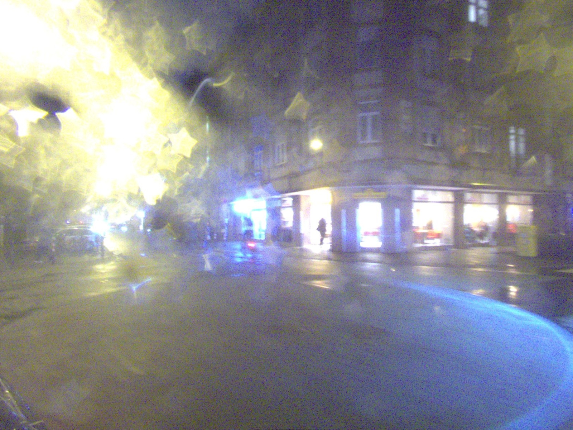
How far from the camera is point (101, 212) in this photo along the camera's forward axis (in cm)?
2287

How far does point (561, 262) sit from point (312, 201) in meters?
11.9

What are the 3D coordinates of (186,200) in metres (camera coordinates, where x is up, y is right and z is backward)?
(1.85, -12.78, -45.91)

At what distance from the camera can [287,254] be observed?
688 inches

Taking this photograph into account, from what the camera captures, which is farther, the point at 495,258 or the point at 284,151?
the point at 284,151

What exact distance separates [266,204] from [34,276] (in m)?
14.8

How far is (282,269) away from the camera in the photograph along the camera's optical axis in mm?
11619

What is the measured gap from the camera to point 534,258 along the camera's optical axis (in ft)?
45.5

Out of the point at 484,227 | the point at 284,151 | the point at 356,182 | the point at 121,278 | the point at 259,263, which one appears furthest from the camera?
the point at 284,151

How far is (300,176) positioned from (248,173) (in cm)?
789

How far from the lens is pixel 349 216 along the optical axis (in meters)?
16.9

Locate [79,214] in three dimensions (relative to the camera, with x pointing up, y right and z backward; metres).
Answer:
(0.22, -44.49, -77.28)

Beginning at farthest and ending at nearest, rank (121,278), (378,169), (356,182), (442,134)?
(442,134)
(378,169)
(356,182)
(121,278)

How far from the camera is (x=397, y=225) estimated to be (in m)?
16.3

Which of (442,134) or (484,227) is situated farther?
(484,227)

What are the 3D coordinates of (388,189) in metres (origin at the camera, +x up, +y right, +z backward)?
(1.15, 4.69, -16.45)

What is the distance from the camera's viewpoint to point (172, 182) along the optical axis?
50.8 meters

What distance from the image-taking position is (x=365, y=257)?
1515cm

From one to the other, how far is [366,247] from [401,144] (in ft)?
17.5

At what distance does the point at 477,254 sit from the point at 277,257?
874 centimetres

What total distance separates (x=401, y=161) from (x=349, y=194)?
281 cm

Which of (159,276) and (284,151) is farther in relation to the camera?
(284,151)

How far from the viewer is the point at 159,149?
209 feet
